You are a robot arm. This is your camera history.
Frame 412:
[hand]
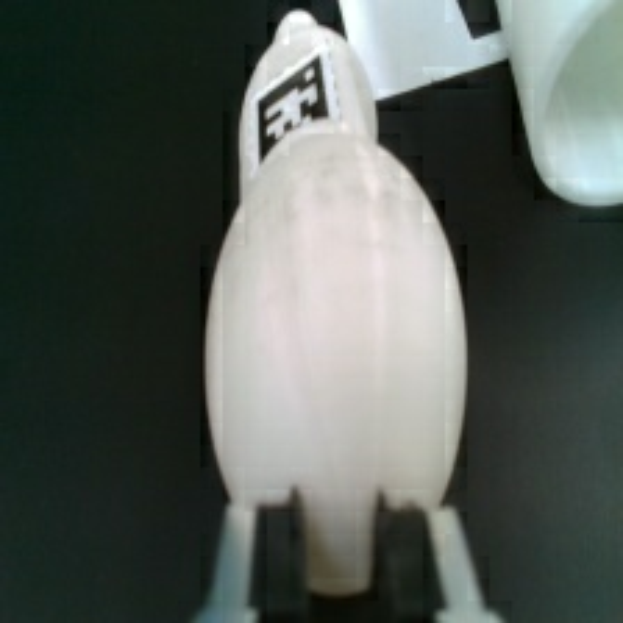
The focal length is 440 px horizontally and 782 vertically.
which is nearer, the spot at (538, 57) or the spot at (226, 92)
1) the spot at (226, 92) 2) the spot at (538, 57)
2) the spot at (538, 57)
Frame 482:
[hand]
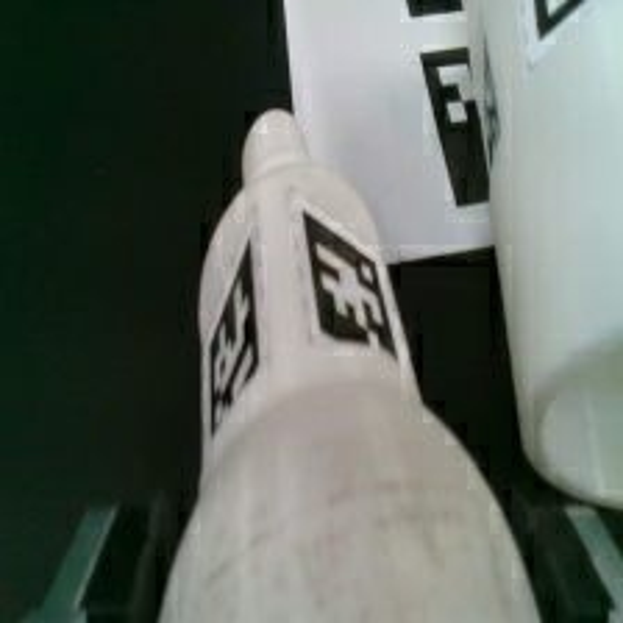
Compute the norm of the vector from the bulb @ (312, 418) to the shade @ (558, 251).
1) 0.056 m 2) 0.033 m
1) 0.056 m
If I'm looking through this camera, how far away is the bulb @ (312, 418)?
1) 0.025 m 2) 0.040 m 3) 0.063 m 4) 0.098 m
3) 0.063 m
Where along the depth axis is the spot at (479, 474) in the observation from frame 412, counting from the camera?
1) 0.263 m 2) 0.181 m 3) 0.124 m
3) 0.124 m
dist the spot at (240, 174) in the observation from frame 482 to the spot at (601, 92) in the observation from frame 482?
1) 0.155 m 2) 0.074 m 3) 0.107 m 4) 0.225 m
3) 0.107 m
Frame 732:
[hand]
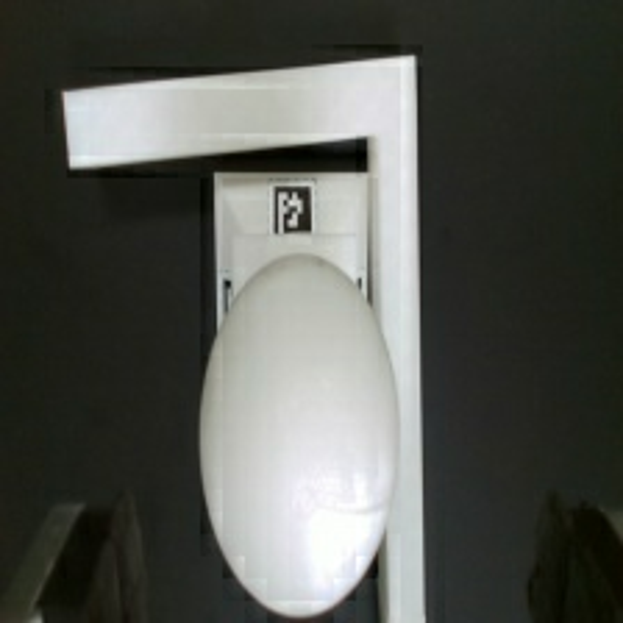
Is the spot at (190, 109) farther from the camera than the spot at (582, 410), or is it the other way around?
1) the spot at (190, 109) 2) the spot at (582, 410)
2) the spot at (582, 410)
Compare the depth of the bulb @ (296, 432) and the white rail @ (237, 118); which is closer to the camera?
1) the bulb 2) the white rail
1) the bulb
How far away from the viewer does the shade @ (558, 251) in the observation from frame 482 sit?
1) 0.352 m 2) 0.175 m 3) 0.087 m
3) 0.087 m
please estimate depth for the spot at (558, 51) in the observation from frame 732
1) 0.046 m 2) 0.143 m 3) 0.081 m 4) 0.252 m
4) 0.252 m
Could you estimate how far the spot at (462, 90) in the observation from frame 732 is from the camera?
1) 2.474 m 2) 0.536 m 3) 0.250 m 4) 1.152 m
3) 0.250 m
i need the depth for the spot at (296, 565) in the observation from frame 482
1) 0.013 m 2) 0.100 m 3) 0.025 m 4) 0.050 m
4) 0.050 m
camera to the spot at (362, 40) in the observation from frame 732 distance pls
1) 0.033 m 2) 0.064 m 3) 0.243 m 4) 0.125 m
3) 0.243 m
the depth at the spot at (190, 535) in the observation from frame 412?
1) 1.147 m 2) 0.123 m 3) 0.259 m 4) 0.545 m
2) 0.123 m
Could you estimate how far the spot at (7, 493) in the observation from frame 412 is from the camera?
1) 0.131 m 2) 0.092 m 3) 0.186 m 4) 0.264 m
1) 0.131 m
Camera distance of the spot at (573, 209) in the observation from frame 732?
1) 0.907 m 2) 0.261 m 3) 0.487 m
2) 0.261 m
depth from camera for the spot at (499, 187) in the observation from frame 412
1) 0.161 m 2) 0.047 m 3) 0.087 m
1) 0.161 m
